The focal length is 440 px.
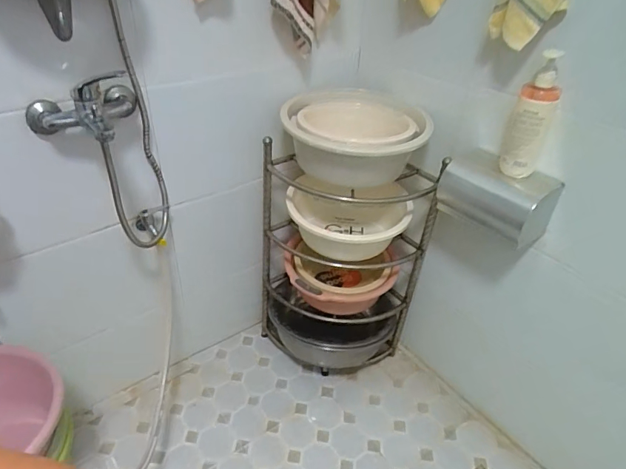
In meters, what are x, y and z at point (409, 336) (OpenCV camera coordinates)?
(0.314, 0.336, 1.463)

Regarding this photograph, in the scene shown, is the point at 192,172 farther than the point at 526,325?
Yes

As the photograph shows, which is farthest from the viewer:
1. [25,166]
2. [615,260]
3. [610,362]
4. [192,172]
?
[192,172]

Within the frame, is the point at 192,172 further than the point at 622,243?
Yes

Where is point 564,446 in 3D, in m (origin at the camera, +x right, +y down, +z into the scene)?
(0.655, 0.554, 1.189)

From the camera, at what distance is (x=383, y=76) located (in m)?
1.202

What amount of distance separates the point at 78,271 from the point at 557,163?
1.090 m

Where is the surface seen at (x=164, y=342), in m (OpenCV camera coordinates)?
(-0.442, 0.320, 1.285)

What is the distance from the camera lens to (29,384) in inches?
32.46

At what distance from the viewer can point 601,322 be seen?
1.063 metres

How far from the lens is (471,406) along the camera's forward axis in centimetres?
134.4

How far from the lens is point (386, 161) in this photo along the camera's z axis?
97.6 cm

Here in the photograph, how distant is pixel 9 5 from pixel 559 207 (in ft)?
3.638

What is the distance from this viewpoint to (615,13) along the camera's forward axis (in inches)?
29.94

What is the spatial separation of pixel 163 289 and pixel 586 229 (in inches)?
40.60

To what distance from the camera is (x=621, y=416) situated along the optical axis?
108.8 centimetres

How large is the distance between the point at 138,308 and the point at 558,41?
3.743ft

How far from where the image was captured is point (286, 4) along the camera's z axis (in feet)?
3.183

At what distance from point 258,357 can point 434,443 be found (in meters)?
0.573

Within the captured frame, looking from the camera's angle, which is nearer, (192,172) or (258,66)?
(258,66)

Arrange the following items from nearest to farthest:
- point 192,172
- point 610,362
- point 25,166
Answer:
point 25,166, point 610,362, point 192,172

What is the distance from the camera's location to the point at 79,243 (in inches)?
38.65

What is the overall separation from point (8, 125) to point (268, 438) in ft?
3.234
